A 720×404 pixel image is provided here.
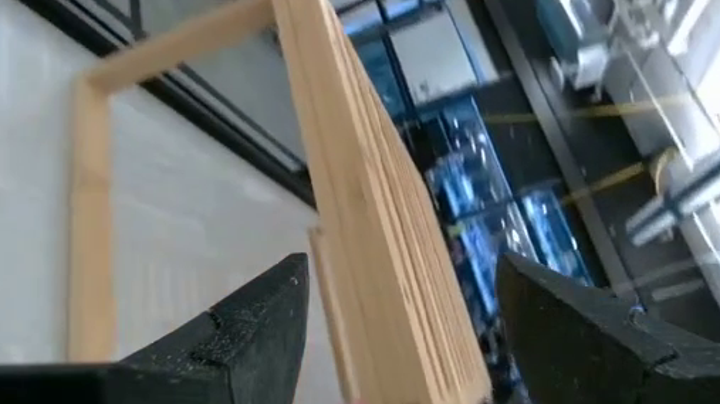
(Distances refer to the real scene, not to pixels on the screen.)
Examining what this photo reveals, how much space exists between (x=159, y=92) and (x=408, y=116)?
178.35 inches

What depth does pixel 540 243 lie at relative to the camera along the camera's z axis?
14.009ft

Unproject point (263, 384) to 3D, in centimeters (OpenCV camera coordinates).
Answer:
(-1.5, 2.9, 7.3)

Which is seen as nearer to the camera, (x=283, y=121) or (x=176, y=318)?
(x=176, y=318)

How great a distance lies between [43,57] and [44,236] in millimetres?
121

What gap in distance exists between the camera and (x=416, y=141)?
15.344ft

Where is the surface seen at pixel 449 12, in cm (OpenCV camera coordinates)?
(96.9, -206.4, 493.3)

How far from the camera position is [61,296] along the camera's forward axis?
0.797 feet

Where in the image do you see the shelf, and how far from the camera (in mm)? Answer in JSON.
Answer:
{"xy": [371, 220], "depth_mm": 205}

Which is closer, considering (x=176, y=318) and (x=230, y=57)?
(x=176, y=318)

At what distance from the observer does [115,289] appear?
27.8cm

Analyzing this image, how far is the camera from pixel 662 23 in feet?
11.84

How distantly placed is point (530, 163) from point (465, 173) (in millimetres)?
635

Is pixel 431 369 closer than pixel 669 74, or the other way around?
pixel 431 369

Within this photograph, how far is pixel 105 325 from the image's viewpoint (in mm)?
254

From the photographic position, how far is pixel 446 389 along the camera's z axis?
0.21 metres

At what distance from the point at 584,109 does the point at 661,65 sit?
73.6cm

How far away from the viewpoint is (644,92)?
429.7 cm
